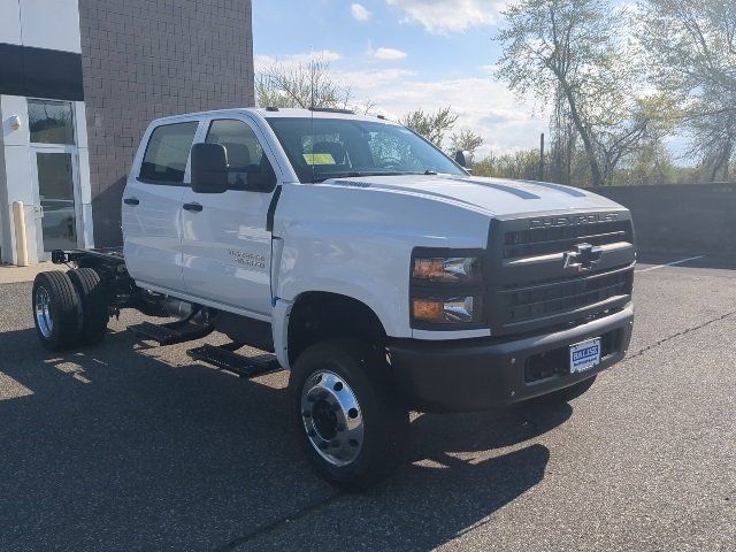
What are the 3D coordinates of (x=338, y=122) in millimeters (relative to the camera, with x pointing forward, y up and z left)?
(5402, 1165, 223)

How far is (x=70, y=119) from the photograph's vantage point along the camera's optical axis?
50.8 feet

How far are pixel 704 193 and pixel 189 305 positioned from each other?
51.1ft

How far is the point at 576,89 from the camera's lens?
96.9ft

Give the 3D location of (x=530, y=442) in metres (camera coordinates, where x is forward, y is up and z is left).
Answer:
(4.79, -1.12, -1.09)

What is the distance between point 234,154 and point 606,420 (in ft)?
10.9

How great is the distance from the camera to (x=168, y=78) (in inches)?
667

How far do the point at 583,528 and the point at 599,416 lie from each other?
179 centimetres

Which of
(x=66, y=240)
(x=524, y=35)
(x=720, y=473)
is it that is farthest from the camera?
(x=524, y=35)

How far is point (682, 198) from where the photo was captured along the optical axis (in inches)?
715

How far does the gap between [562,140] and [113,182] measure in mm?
20837

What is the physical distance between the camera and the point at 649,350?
23.6ft

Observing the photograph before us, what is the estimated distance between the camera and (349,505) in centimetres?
390

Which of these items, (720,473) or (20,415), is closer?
(720,473)

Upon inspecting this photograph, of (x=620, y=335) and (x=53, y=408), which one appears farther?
(x=53, y=408)

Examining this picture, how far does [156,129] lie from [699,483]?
5119mm

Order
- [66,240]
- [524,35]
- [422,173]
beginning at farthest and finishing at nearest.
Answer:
1. [524,35]
2. [66,240]
3. [422,173]

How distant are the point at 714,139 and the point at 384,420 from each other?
24536mm

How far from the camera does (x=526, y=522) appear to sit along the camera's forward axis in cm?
368

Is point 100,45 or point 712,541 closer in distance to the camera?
point 712,541

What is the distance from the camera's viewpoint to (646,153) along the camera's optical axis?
2942 centimetres

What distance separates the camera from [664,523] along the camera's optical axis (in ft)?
11.9

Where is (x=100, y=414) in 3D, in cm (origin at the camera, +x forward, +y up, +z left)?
(538, -105, 202)
